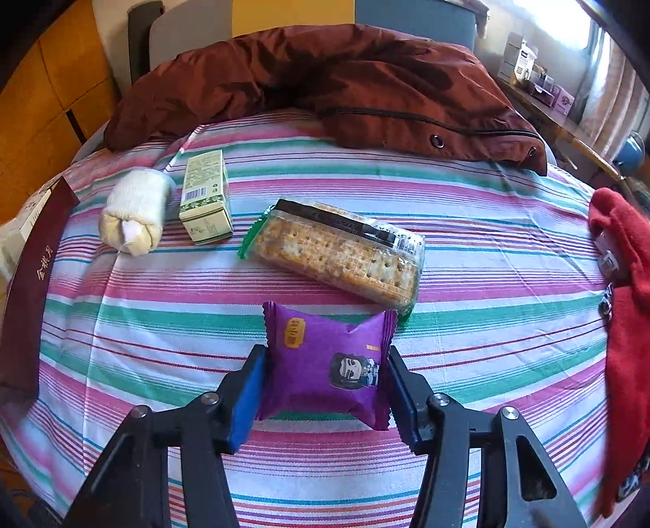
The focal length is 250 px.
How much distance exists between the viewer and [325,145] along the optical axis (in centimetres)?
21.3

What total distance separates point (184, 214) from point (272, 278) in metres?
0.070

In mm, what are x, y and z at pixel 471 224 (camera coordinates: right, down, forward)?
(118, -47, 169)

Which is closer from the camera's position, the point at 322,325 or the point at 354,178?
the point at 322,325

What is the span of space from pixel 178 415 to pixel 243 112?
31.5cm

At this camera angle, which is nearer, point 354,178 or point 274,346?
point 274,346

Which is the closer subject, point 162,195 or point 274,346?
point 274,346

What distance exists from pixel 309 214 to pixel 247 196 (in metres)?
0.067

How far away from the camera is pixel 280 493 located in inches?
3.43

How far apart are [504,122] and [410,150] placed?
0.450ft

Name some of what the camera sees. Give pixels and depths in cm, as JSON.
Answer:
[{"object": "purple snack packet", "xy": [325, 365], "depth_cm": 9.6}, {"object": "cracker pack", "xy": [336, 253], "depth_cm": 13.6}, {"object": "striped bedsheet", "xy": [487, 260], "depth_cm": 15.5}]

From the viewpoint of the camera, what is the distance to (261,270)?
149 millimetres

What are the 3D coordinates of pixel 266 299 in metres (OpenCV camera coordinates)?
(-0.033, 0.010, 0.140)

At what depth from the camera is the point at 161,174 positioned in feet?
0.499

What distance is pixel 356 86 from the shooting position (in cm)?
18.8

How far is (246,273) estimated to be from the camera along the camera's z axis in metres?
0.148

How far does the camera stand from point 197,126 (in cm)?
23.5

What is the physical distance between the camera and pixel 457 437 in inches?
2.18
